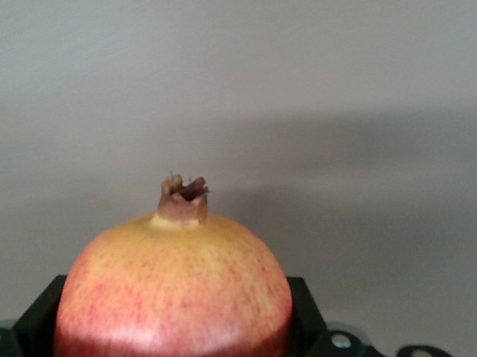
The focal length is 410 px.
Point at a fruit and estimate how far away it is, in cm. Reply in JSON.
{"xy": [176, 304], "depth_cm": 10.3}
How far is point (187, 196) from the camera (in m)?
0.13
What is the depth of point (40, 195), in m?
0.25
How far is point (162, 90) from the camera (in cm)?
23.3
